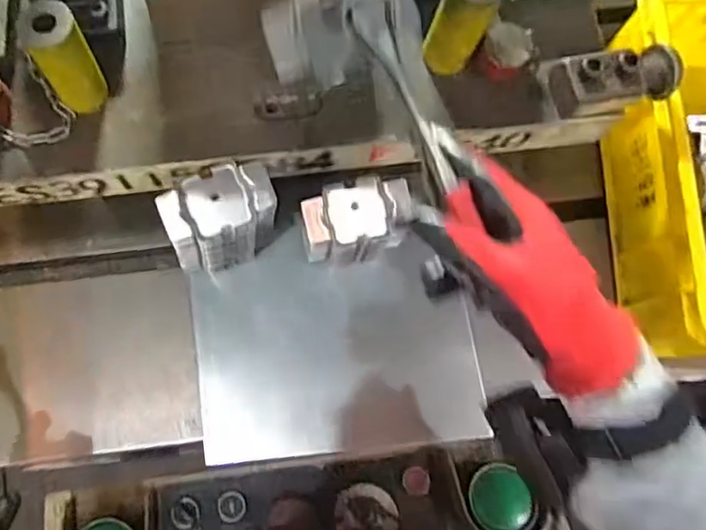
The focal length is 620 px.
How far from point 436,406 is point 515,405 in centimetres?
23.2

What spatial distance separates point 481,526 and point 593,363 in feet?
1.296

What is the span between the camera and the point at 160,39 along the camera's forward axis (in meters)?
0.505

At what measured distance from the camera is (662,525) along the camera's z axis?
0.371 m

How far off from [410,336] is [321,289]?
98 mm

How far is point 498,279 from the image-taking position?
1.139ft

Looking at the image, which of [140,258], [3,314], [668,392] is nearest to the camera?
[668,392]

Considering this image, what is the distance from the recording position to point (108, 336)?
579mm

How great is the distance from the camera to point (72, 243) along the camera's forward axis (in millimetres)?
604

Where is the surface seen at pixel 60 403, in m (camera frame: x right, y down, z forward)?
(-0.277, 0.130, 0.560)

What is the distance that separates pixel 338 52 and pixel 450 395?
0.359 meters

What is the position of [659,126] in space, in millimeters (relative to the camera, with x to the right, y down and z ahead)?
(261, -122, 575)

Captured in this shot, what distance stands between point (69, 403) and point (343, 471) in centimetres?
30.1

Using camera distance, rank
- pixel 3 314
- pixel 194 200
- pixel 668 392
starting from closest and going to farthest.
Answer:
pixel 668 392 < pixel 194 200 < pixel 3 314

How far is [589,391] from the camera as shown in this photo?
35.7cm

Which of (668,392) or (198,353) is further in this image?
(198,353)

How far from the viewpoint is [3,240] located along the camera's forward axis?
584 mm

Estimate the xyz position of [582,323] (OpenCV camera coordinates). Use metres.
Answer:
(0.118, 0.030, 0.347)

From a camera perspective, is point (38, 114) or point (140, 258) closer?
point (38, 114)

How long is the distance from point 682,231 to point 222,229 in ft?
1.239

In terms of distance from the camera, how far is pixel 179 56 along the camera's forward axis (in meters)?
0.509

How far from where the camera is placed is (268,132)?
0.517 m

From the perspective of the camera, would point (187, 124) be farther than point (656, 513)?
Yes
